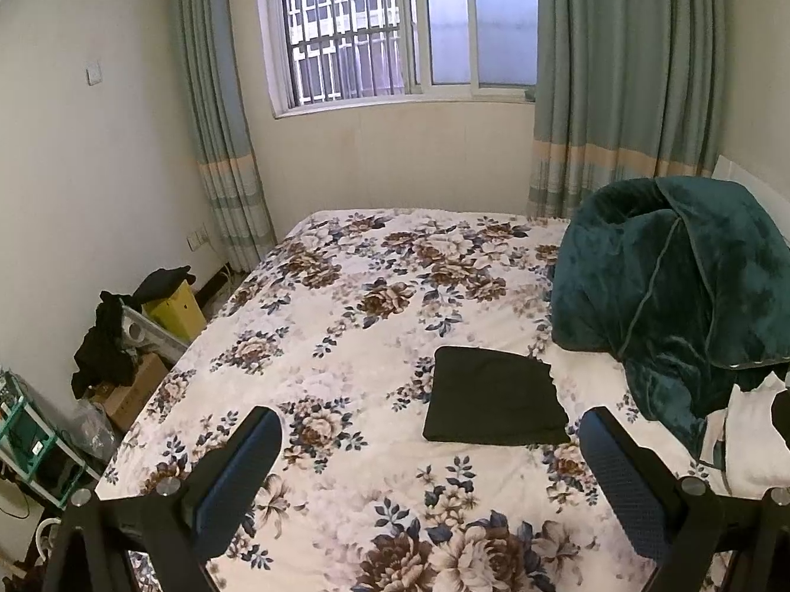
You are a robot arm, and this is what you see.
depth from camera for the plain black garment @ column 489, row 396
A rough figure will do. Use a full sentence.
The camera is separated from the plain black garment @ column 489, row 396 by 0.80 metres.
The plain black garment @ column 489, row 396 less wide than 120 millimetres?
no
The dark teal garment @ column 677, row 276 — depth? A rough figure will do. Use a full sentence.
Looking through the camera, the dark teal garment @ column 677, row 276 is about 0.79 metres away.
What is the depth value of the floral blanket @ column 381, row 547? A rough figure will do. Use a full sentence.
From where the picture was taken, the floral blanket @ column 381, row 547 is about 0.52 metres away.
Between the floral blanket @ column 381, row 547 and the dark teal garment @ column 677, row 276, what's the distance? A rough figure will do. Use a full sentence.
The Euclidean distance from the floral blanket @ column 381, row 547 to the dark teal garment @ column 677, row 276 measures 0.94 metres.
